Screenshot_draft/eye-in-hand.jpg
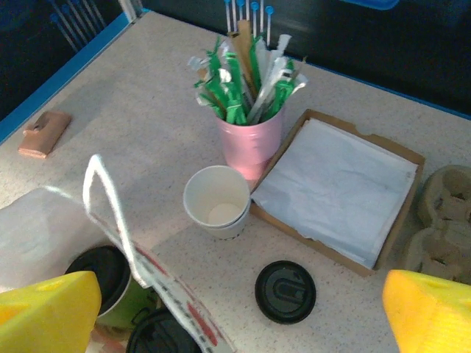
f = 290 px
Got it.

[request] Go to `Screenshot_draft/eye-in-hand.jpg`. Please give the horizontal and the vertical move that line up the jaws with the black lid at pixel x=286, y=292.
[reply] right by 0.069 meters / down by 0.254 meters
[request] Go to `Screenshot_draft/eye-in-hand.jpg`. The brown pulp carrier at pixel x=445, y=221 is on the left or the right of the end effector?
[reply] right
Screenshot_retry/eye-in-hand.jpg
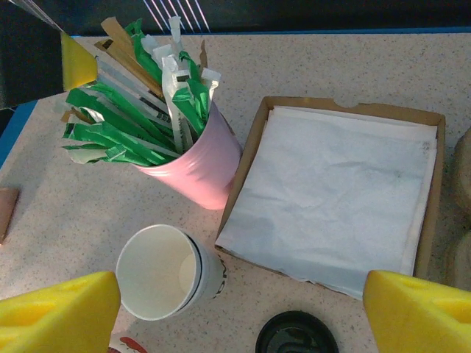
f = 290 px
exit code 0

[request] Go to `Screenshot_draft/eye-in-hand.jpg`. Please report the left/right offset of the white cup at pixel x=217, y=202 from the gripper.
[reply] left by 0.035 meters
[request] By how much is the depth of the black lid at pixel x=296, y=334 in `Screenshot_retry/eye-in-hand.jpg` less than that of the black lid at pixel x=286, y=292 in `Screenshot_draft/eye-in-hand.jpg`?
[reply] 0.105 meters
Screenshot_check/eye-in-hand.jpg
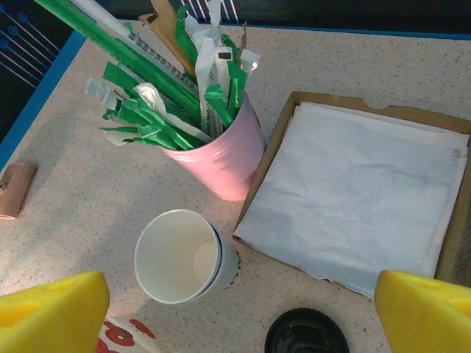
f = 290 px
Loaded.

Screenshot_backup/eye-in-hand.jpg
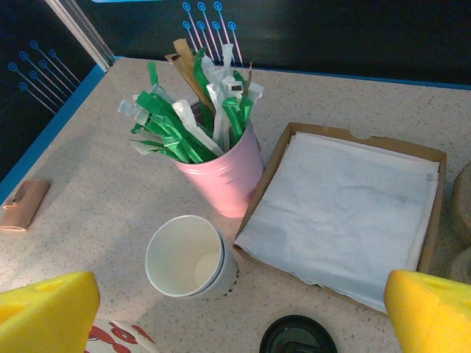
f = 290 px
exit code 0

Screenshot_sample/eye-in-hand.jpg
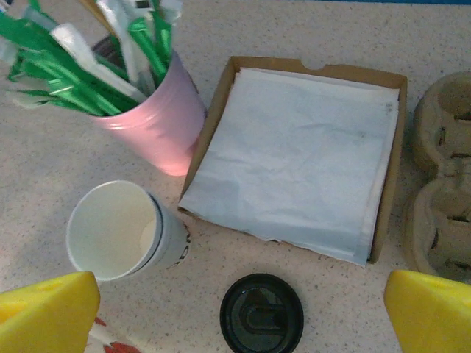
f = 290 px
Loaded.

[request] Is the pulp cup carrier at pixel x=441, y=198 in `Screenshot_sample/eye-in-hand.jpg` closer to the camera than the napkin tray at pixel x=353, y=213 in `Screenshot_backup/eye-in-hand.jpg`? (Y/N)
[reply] Y
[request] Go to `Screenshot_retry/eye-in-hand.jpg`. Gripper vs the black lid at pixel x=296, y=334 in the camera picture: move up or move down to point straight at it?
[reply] down
